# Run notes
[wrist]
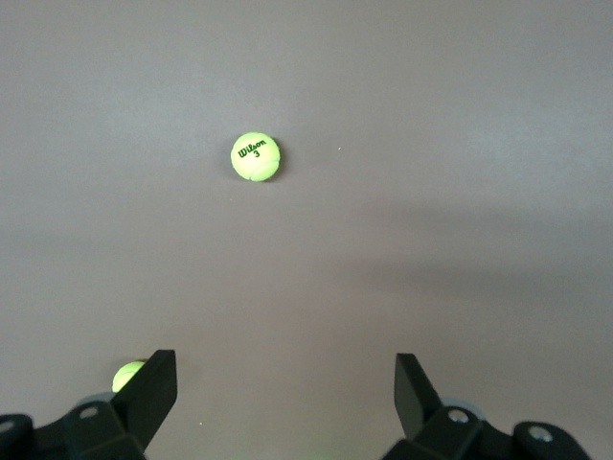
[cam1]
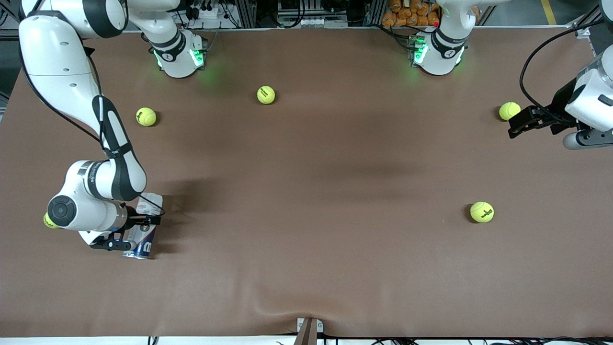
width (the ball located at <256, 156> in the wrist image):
0.07 metres
